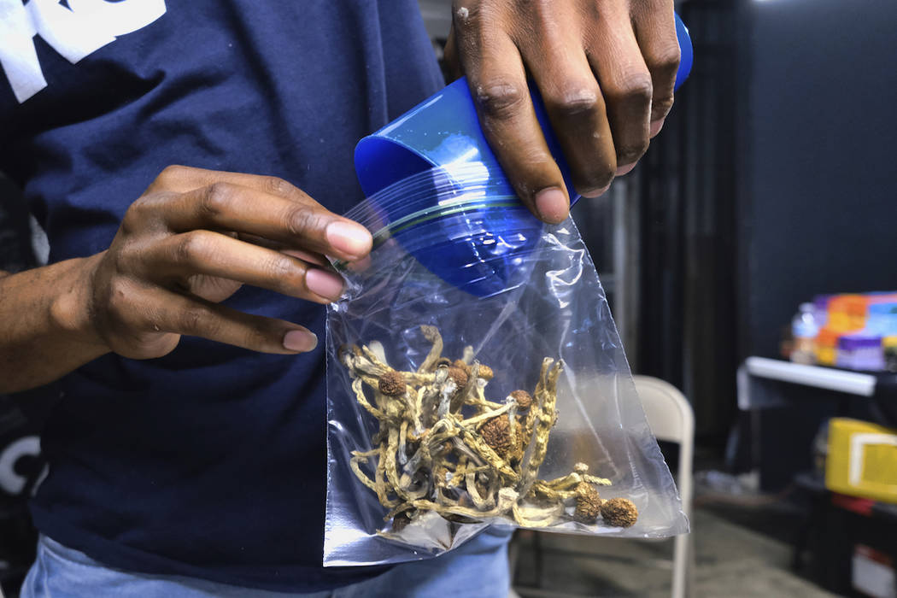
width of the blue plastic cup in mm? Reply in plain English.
roughly 88 mm
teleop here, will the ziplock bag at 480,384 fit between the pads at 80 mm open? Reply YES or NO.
NO
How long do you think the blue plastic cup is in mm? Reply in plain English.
157 mm, roughly.
